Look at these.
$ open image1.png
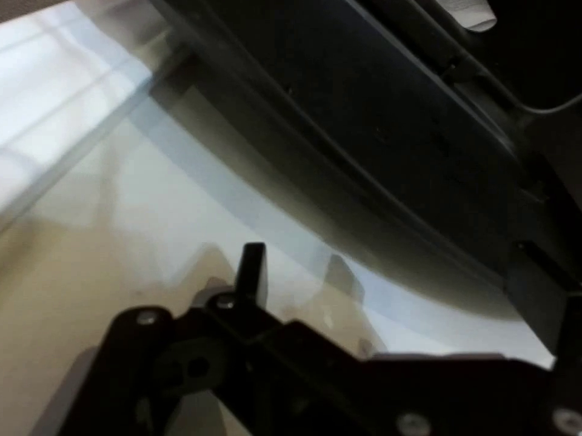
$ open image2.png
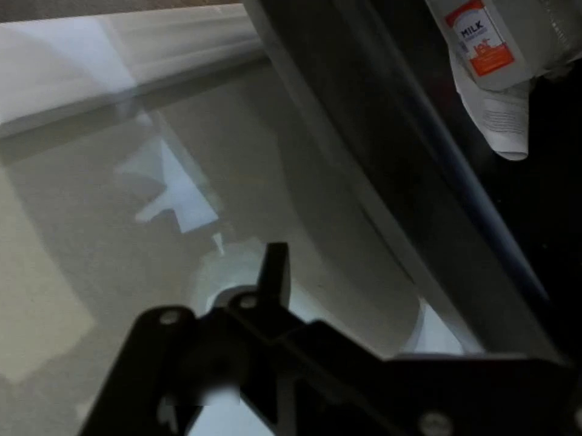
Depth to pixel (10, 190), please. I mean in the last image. The camera is 229 mm from pixel (10, 190).
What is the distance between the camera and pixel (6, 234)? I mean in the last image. 221 mm.
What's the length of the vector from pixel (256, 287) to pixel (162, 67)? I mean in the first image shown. 146 mm
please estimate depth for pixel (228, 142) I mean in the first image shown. Close to 231 mm.
